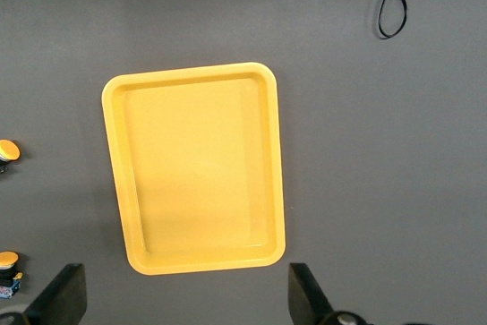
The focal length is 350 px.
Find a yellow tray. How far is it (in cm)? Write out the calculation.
Position in the image: (196, 165)
Edge pixels: (187, 69), (205, 270)
Apparent size = sqrt((205 - 187)**2 + (270 - 69)**2) = 202 px
Actual size ~ 33.2 cm
Depth = focal length * actual size / apparent size = 350 * 33.2 / 202 = 57.5 cm
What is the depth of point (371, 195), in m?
0.576
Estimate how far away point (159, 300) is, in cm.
63.1
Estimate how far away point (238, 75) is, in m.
0.527
